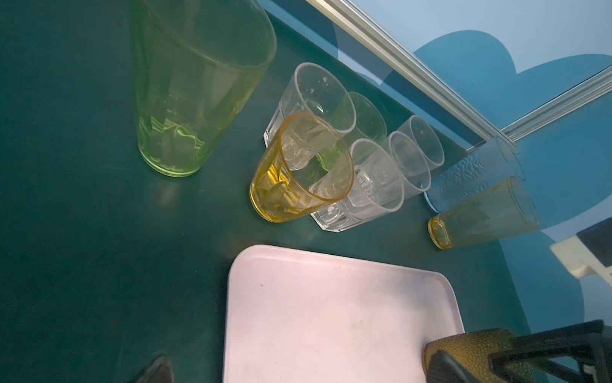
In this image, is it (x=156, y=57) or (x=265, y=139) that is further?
(x=265, y=139)

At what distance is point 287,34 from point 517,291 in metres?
0.727

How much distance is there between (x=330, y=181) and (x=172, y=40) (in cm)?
16.9

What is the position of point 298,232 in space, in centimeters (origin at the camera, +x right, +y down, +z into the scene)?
(-0.9, 4.7, 29.7)

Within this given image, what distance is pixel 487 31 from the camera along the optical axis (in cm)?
52.1

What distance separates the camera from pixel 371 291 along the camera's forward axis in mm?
321

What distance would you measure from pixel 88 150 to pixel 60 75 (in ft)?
0.224

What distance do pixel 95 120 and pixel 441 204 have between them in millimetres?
519

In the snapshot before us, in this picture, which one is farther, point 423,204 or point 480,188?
point 423,204

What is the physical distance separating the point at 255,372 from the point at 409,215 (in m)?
0.342

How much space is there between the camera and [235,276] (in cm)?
23.1

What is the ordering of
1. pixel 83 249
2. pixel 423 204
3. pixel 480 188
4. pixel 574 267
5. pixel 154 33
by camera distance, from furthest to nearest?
pixel 423 204 → pixel 480 188 → pixel 574 267 → pixel 83 249 → pixel 154 33

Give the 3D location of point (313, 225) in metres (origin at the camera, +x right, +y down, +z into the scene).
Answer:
(0.009, 0.041, 0.314)

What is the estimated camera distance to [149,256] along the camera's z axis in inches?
7.91

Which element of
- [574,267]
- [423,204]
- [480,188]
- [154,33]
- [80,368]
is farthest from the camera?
[423,204]

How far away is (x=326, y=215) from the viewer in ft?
0.990

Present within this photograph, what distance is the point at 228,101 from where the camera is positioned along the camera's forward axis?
0.550 feet

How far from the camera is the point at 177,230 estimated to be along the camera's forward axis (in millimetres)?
221

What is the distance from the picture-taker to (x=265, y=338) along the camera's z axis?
0.225 metres

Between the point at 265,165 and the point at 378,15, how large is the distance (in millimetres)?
403

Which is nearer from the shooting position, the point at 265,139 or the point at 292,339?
the point at 292,339

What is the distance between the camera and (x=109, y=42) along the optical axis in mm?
255

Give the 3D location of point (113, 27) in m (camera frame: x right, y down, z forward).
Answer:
(-0.195, -0.154, 0.264)
